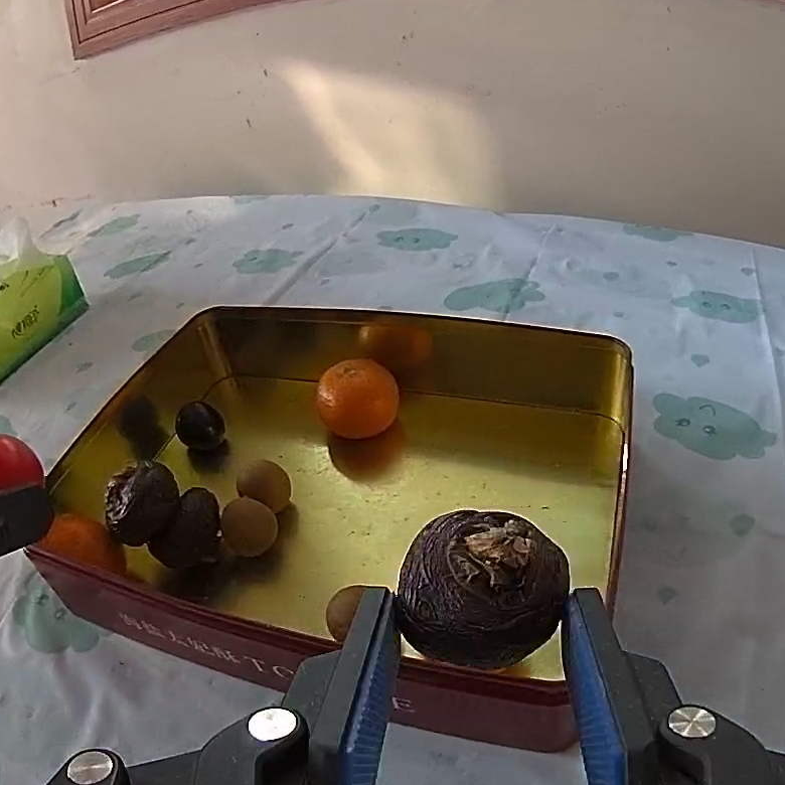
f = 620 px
Across the image, toward the green tissue pack, which way does the dark brown wrinkled round fruit at [484, 589] need to go? Left or right?
Left.
With respect to the picture, does the dark brown wrinkled round fruit at [484, 589] head down or up to reach the green tissue pack?
Up.
The dark brown wrinkled round fruit at [484, 589] remains still. In the picture, must the orange at [356, 398] travel down or up to get to it?
Down.
Toward which side of the frame must the orange at [356, 398] be moved to get to the green tissue pack? Say left or right.
Left.
